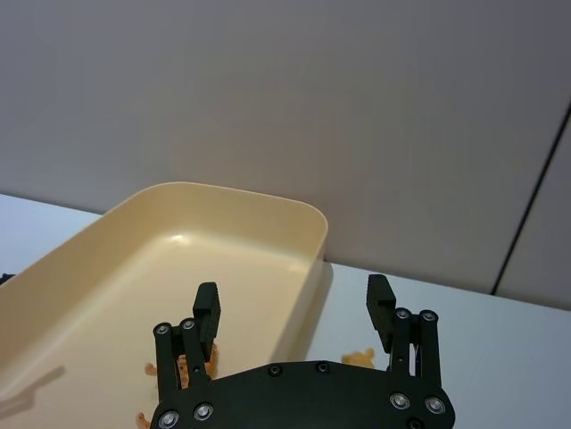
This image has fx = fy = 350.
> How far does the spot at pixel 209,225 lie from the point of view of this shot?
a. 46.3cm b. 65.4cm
a
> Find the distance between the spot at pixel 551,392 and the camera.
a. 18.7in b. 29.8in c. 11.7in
c
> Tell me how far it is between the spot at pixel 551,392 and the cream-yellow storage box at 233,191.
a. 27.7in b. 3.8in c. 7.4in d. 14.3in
d
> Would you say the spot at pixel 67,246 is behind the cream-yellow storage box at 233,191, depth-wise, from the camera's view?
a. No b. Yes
a
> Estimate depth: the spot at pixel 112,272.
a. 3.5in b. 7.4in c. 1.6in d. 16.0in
d
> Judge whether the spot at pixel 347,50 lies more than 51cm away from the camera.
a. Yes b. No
b
